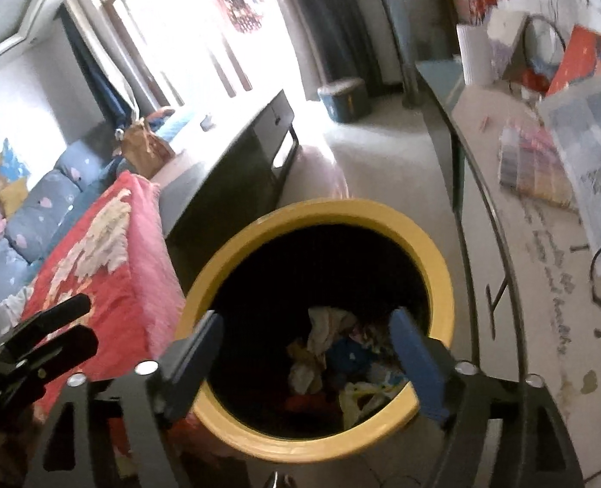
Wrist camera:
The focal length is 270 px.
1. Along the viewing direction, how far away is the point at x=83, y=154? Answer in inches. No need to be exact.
approximately 84 in
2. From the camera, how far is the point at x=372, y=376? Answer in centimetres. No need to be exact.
approximately 34 cm
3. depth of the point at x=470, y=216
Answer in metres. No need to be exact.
approximately 0.51 m
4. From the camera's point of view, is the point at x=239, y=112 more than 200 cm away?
no
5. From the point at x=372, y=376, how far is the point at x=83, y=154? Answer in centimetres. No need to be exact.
approximately 335 cm
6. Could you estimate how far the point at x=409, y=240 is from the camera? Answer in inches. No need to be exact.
approximately 9 in
